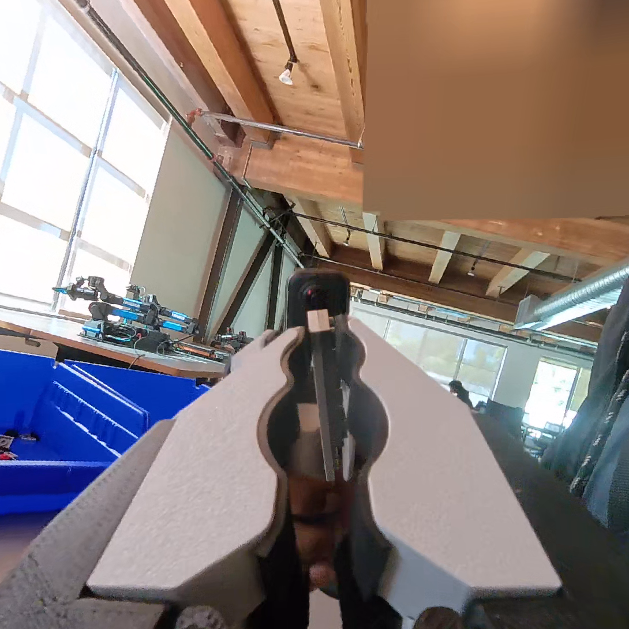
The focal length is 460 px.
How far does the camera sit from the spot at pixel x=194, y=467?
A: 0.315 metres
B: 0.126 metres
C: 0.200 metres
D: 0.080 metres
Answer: D
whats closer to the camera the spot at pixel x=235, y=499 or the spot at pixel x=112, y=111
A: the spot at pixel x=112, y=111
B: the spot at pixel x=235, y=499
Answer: B
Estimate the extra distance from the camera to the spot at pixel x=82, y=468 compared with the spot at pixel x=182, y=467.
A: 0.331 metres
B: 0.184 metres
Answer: A
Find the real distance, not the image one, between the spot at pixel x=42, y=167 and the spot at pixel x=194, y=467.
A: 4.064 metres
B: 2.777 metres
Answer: A
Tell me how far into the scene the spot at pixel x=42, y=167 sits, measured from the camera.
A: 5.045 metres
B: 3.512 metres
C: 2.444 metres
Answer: B
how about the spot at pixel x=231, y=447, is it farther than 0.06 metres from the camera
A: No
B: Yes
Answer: B
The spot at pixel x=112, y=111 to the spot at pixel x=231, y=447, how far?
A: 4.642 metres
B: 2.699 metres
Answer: A
